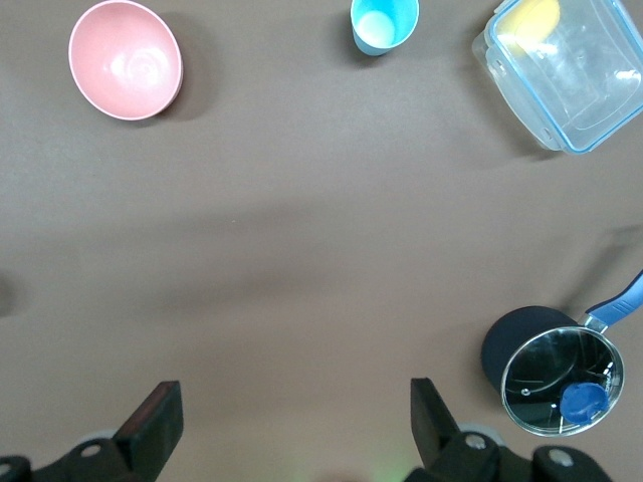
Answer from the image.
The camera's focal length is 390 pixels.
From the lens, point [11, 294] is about 23.2 inches away.
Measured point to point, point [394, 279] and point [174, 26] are 18.2 inches apart.
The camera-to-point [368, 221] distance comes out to 22.3 inches.
